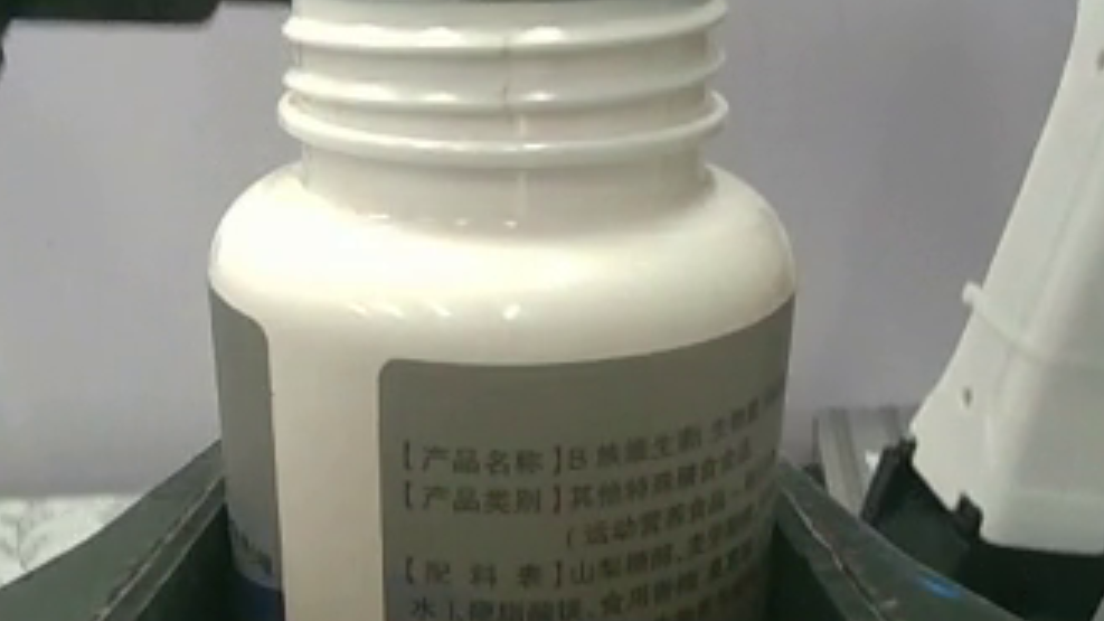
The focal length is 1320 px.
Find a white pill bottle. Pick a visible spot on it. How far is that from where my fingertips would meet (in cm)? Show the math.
Where the fingertips would meet: pixel (505, 473), depth ~ 14.9 cm
White pill bottle: pixel (501, 310), depth ~ 9.4 cm
Forward = object depth - fingertip depth = 9.4 - 14.9 = -5.5 cm
Right of the fingertips ~ 0.0 cm
Down from the fingertips ~ -1.8 cm
Distance = sqrt(forward**2 + right**2 + down**2) = sqrt((-5.5)**2 + 0.0**2 + (-1.8)**2) = 5.8 cm
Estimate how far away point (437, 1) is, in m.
0.091
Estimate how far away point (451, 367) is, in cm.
9.4
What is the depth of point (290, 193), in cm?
10.5
